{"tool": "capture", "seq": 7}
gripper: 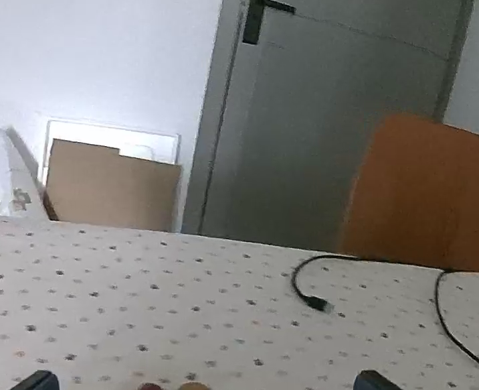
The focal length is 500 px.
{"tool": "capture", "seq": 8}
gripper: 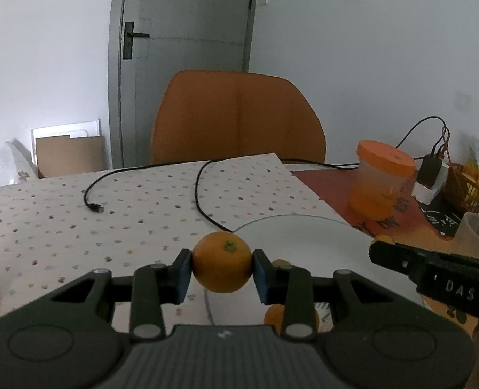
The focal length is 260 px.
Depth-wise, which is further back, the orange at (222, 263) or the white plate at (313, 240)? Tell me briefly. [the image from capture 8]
The white plate, I'd say.
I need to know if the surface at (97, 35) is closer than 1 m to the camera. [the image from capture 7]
No
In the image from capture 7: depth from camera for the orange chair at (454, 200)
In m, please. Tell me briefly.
Somewhere near 0.82 m.
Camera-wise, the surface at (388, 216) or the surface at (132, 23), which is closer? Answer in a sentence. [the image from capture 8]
That would be the surface at (388, 216).
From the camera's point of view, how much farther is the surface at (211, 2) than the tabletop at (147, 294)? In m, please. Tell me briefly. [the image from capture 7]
by 1.18 m
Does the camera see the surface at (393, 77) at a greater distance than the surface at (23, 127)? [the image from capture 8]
No
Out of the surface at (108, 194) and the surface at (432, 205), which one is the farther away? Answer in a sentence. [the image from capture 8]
I'd go with the surface at (432, 205).
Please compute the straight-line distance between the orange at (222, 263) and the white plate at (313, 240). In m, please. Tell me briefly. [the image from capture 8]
Estimated: 0.18 m.
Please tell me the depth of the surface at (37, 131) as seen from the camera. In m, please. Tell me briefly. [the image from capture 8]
Roughly 1.21 m.
